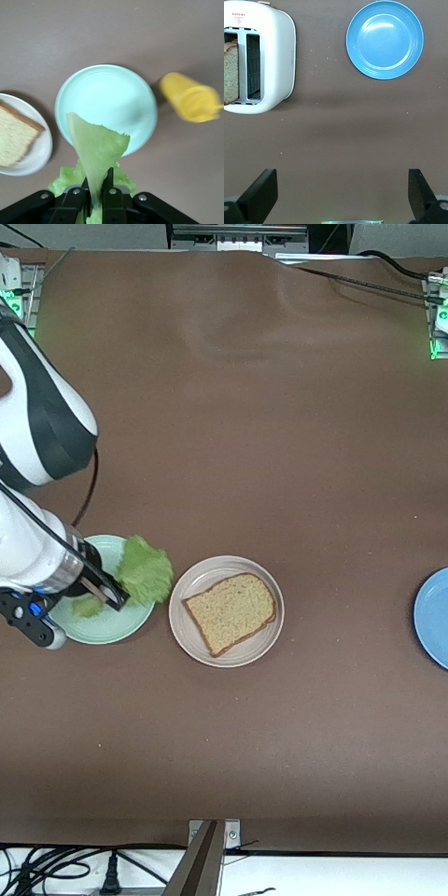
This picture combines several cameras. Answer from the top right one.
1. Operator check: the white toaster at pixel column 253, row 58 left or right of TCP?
Left.
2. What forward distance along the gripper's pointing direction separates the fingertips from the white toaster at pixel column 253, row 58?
Roughly 12.0 inches.
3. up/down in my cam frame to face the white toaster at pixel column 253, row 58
Up.
